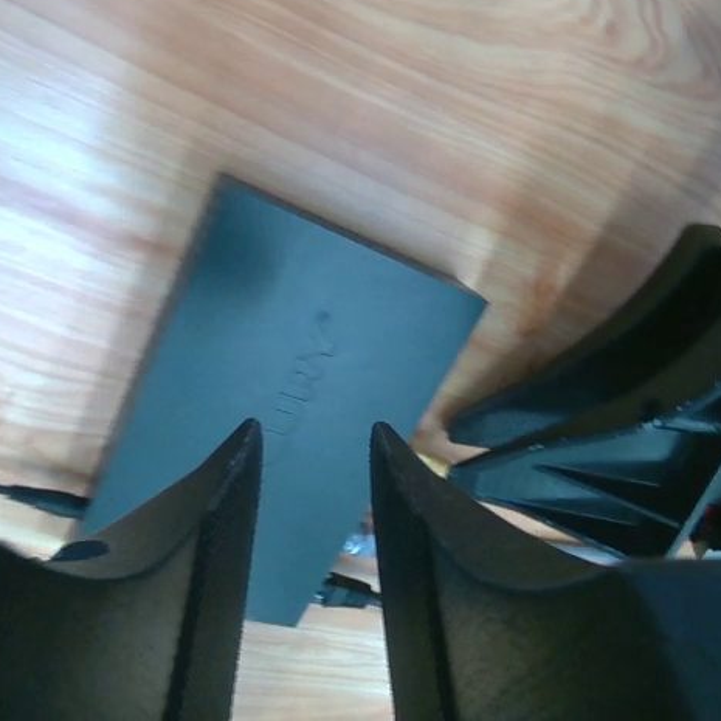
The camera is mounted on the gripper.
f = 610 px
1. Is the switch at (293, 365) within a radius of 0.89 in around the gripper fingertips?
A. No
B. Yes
A
